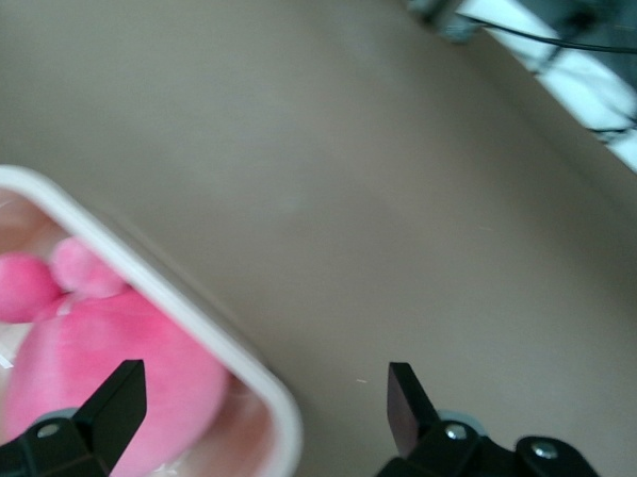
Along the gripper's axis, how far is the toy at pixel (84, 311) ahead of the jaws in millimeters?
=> 156 mm
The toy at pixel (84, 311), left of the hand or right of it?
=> left
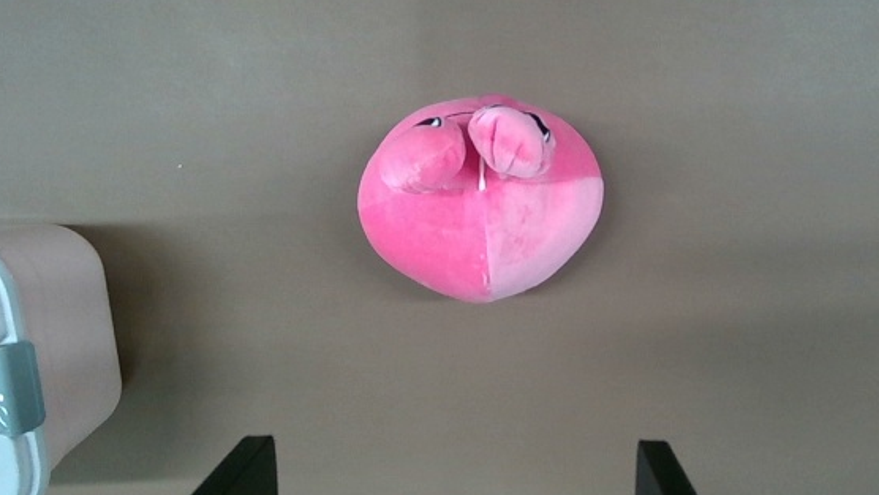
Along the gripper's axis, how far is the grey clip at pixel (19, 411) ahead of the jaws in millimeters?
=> 248 mm
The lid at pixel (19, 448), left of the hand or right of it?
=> left
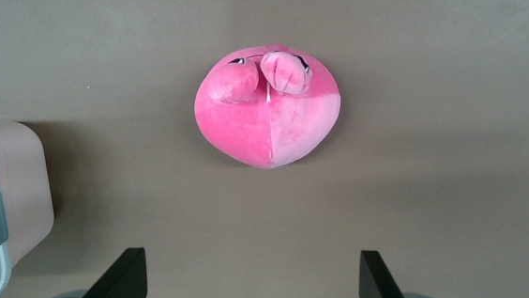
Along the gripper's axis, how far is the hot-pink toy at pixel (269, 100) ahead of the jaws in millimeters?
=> 241 mm
